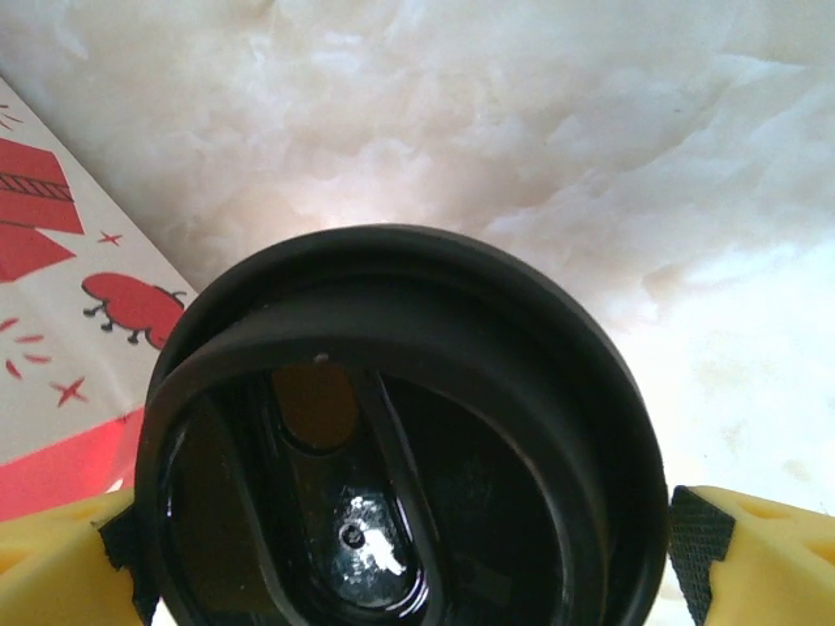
(1) How far across, left or right, is the black lid at x=393, y=445 from the jaws, in millimetres?
Solution: 4 millimeters to the left
(2) In the wrist cam, what up/down offset separates the end effector's pointing axis from the black lid at x=393, y=445, in millimetres?
Solution: 22 millimeters up
